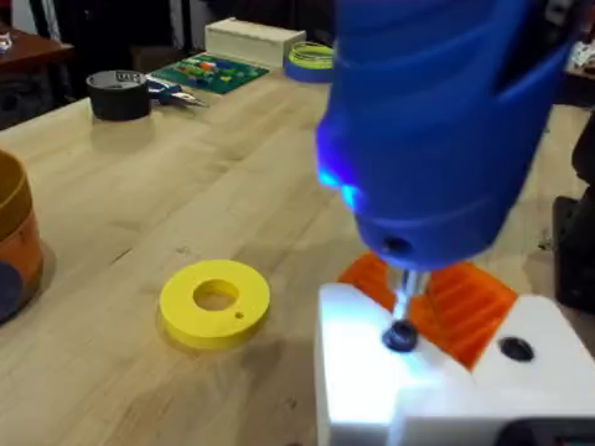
Question: What's the straight distance from the spot at pixel column 293, row 264 over to the spot at pixel column 117, row 205? I need it in inches.
Answer: Roughly 8 inches.

Question: What's the camera depth reading for the spot at pixel column 187, row 161? I need it in inches.
Answer: Roughly 23 inches.

Question: Does the gap between the lens and the spot at pixel column 190, row 385 exceed 5.1 inches?
Answer: Yes.

Question: Work out how far the spot at pixel column 293, row 264 is from the camera's viewpoint. I need it in inches.
Answer: Roughly 17 inches.

Question: how far past the spot at pixel column 98, row 224 is the spot at pixel column 102, row 108, depth-wise
I need it in inches.
Answer: Roughly 8 inches.

Question: how far away is the spot at pixel column 117, row 205 from the camera in this shot
I need it in inches.
Answer: Roughly 19 inches.

